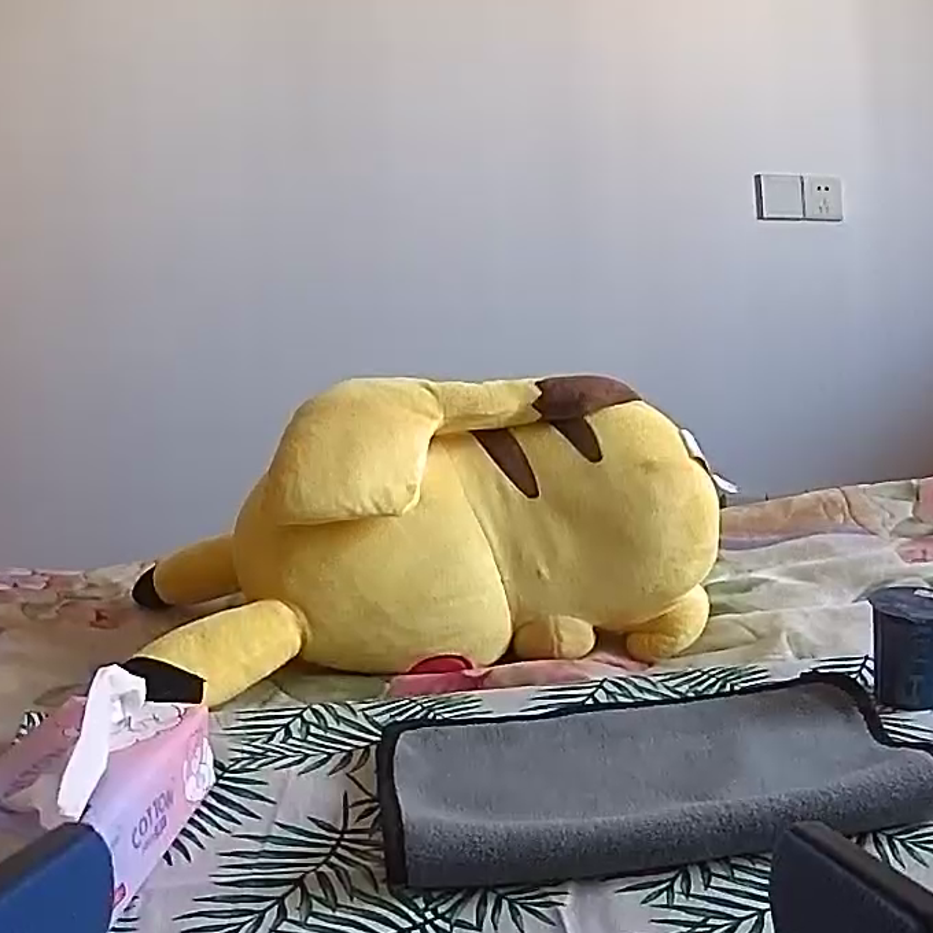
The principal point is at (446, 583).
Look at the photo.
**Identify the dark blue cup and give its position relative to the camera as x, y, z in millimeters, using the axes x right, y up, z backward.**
(278, -32, -567)

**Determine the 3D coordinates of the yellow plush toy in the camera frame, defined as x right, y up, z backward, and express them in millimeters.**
(23, 51, -735)

